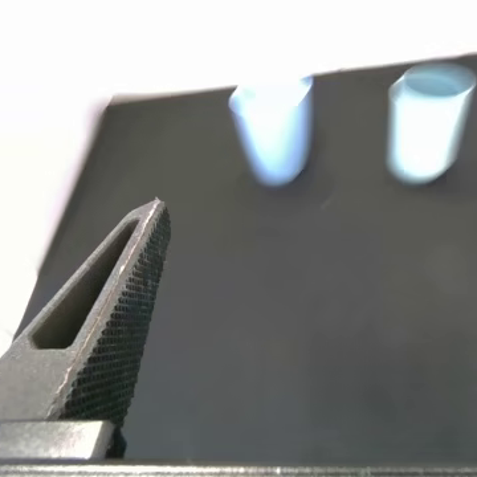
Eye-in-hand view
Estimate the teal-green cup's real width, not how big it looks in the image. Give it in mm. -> ~79 mm
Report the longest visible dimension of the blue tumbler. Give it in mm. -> ~120 mm
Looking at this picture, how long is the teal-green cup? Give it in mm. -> ~133 mm
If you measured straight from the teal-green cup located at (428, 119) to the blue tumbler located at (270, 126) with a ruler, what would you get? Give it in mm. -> ~159 mm
